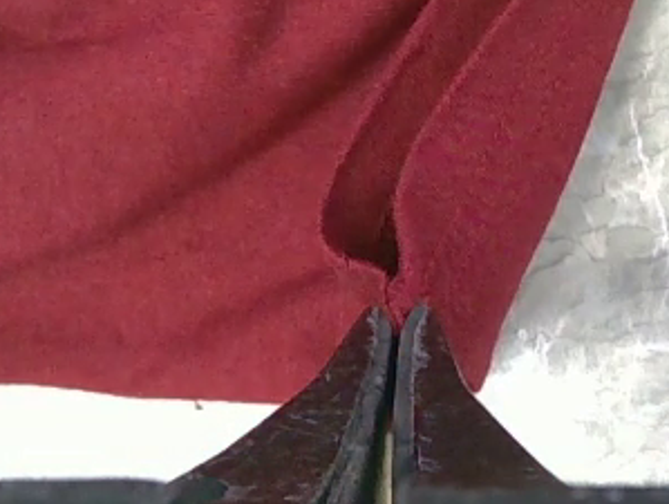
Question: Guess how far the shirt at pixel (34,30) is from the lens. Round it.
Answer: Roughly 20 centimetres

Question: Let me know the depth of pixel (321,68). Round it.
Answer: Roughly 19 centimetres

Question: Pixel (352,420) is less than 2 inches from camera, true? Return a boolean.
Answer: False

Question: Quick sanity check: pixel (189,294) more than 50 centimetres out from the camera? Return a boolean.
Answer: False

